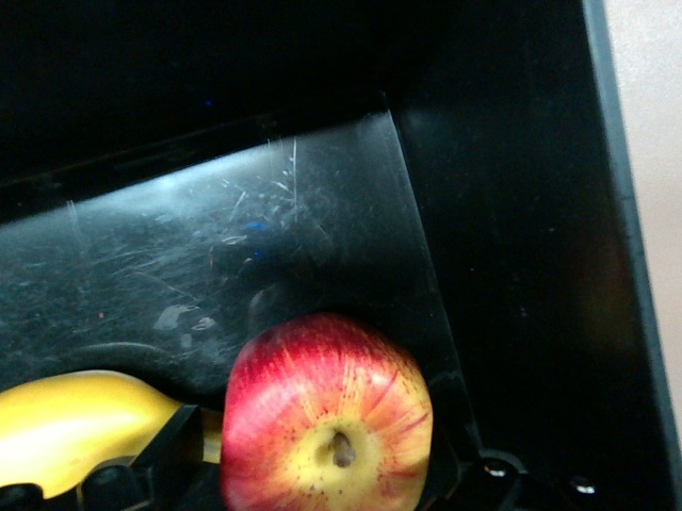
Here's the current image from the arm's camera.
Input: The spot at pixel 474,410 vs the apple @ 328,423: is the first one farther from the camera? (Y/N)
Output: Y
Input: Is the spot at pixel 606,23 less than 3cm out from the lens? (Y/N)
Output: N
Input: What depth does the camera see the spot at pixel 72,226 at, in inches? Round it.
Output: The depth is 6in.
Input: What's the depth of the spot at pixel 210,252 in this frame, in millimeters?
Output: About 163mm.
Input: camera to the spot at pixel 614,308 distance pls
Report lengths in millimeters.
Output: I'd estimate 89mm.
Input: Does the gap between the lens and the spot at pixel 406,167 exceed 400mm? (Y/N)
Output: N
